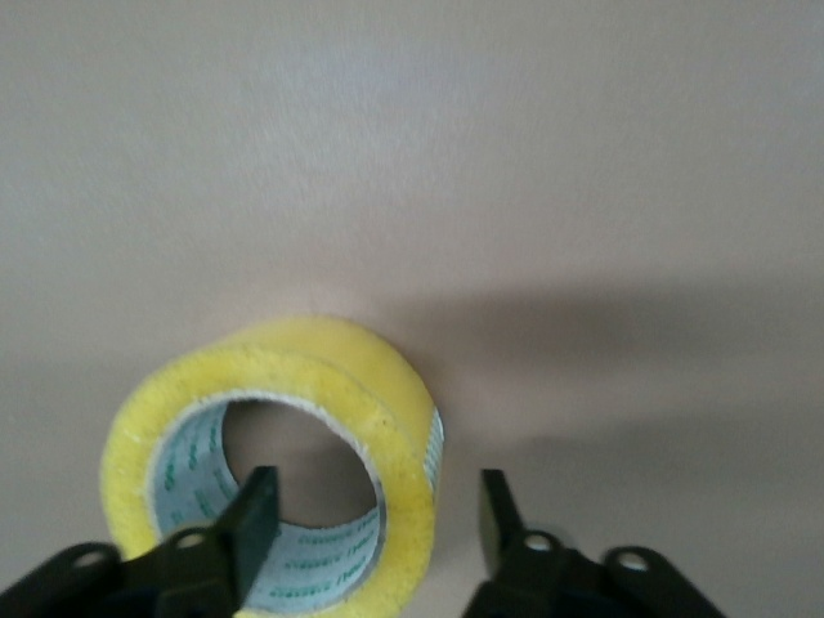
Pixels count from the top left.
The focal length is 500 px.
> To line the hand up with the tape near (375, 388), how far left or right, and how far up or down? Measure in centimeters. Use a full sentence.
Lining up the fingers on the tape near (375, 388) means moving them 0.1 cm left and 3.9 cm up.
